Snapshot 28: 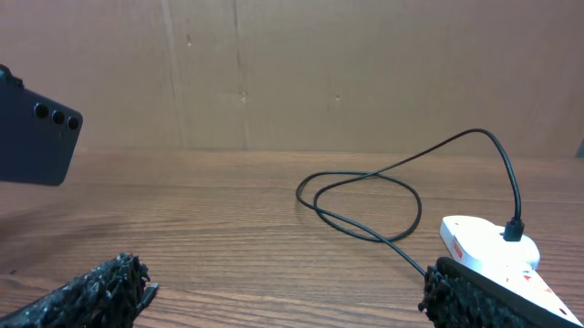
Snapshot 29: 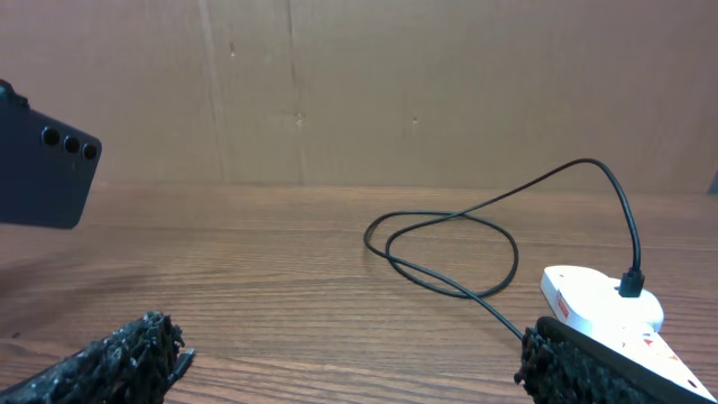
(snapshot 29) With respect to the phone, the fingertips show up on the right side of the frame.
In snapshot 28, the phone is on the left.
